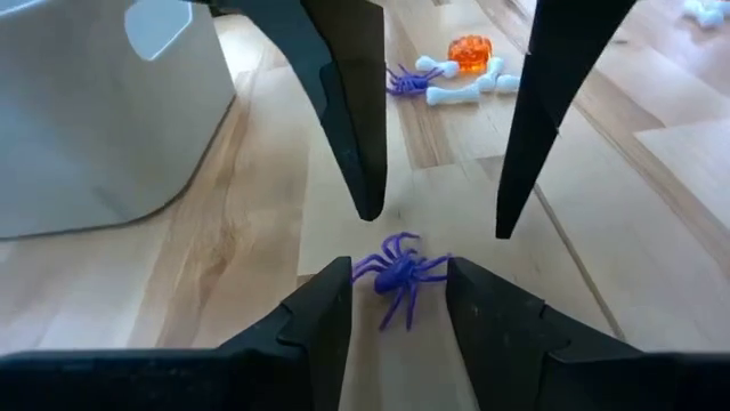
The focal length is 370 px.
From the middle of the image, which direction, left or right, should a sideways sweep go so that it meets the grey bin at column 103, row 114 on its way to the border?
left
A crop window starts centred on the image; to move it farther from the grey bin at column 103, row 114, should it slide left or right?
right
